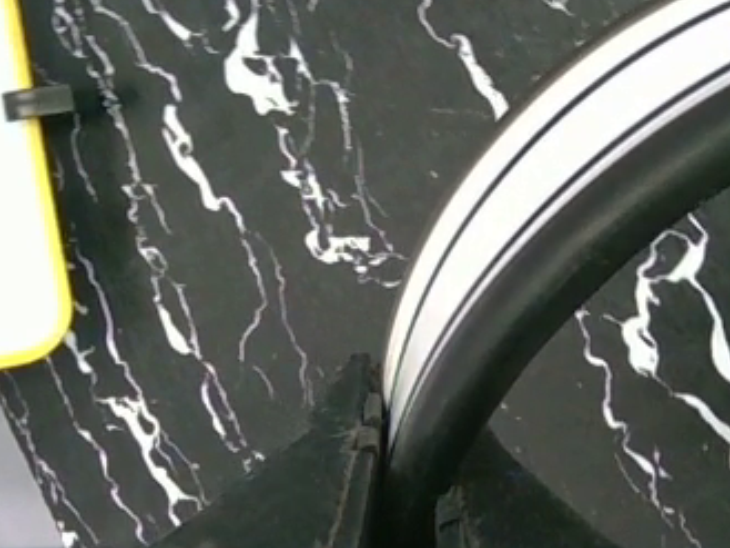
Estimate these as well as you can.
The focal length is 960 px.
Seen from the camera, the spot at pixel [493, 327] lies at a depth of 9.3 cm.
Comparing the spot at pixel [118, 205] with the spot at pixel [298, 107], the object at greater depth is the spot at pixel [118, 205].
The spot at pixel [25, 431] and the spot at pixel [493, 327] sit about 49.6 cm from each other.
